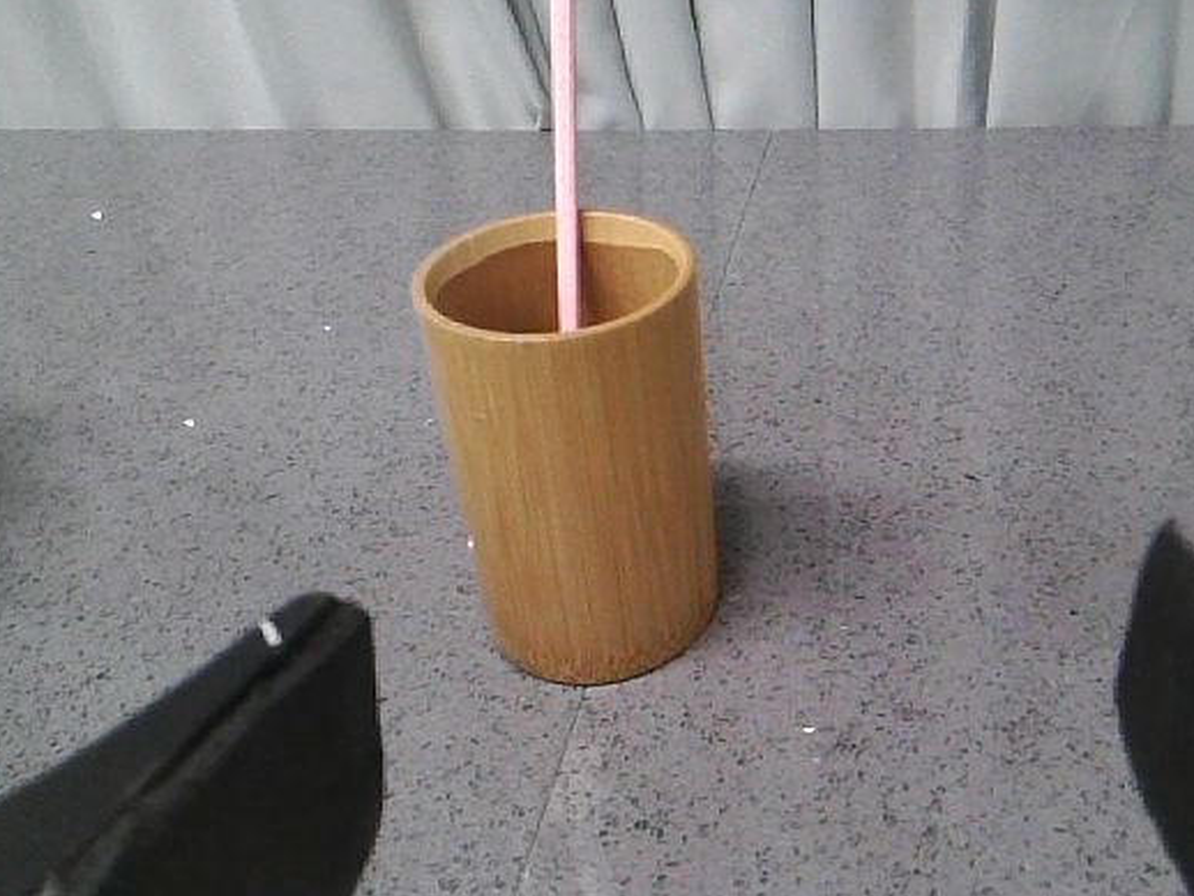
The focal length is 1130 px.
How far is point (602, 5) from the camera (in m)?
0.727
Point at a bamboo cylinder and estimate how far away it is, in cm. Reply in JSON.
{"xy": [575, 429], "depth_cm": 30.7}
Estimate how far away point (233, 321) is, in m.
0.581
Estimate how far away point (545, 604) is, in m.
0.345
